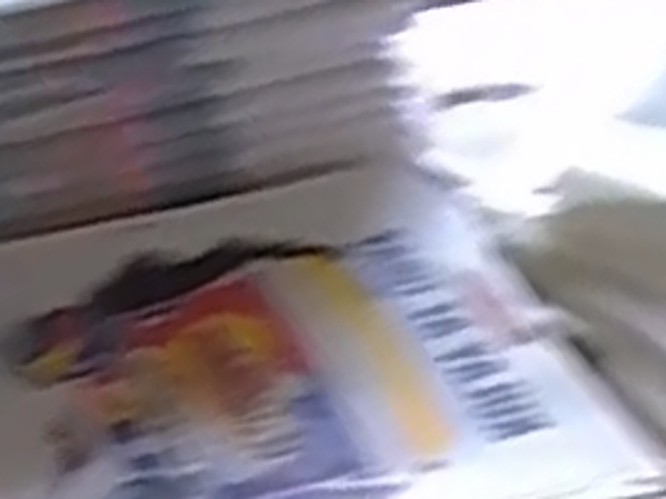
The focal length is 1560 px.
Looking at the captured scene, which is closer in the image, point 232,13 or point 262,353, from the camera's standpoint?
point 262,353

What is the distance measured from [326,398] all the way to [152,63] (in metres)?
0.29

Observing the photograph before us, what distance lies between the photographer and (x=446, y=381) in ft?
3.32

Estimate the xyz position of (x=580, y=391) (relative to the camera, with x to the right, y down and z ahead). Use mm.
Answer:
(157, 90, 1013)

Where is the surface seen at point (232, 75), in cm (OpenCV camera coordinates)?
(-7.5, -13.0, 115.7)

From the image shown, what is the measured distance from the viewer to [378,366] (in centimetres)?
102.2

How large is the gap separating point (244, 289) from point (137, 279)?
0.258 ft

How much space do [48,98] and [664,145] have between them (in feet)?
1.53

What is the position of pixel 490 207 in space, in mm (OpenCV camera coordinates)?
(116, -32, 1163)

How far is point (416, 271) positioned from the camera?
109.8cm

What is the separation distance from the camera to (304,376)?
3.317 ft

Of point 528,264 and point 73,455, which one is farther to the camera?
point 528,264

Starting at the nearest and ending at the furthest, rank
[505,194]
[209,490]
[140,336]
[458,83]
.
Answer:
[209,490] < [140,336] < [505,194] < [458,83]

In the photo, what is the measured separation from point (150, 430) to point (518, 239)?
0.31m

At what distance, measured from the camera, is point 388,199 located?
1.17m

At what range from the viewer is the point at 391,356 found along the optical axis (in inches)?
40.48

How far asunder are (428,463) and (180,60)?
0.36 meters

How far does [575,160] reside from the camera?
1205 mm

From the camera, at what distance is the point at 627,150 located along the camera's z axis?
3.953 ft

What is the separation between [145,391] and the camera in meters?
1.00

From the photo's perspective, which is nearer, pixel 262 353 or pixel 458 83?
pixel 262 353

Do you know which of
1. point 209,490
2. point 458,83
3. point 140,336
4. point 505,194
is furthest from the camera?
point 458,83

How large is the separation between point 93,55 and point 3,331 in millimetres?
212
